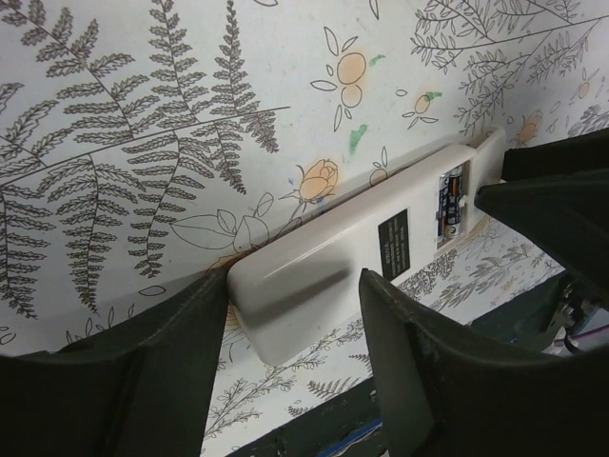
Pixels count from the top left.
lens-to-pixel (214, 137) distance (cm) ... 12.3
depth diff pixel (555, 282) - pixel (393, 56) (cm) ... 20.3
foreground pick, pixel (374, 61) vs pixel (155, 128) ... pixel (155, 128)
pixel (393, 56) distance from pixel (155, 128) (cm) ... 9.3
distance camera to pixel (205, 196) (cm) ... 13.1
pixel (132, 162) z distance from camera (cm) ... 11.4
